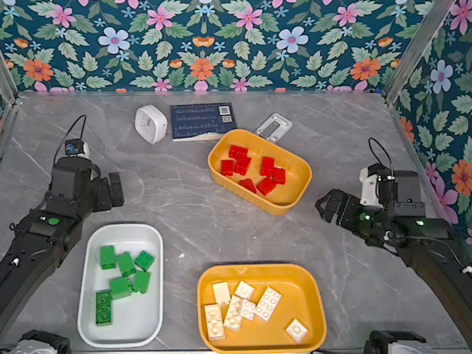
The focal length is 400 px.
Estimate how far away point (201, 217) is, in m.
0.962
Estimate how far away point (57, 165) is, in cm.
64.0
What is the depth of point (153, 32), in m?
1.099
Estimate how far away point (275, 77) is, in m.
1.213
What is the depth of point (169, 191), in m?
1.011
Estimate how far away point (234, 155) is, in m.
1.061
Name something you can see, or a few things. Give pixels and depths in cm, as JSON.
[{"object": "red lego brick", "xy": [267, 164], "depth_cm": 103.5}, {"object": "red lego brick", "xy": [239, 155], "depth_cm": 105.2}, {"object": "dark blue book", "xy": [188, 122], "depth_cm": 113.9}]
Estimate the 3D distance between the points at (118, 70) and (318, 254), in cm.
74.2
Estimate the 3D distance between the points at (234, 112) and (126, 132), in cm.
32.1
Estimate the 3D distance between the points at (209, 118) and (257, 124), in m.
0.140
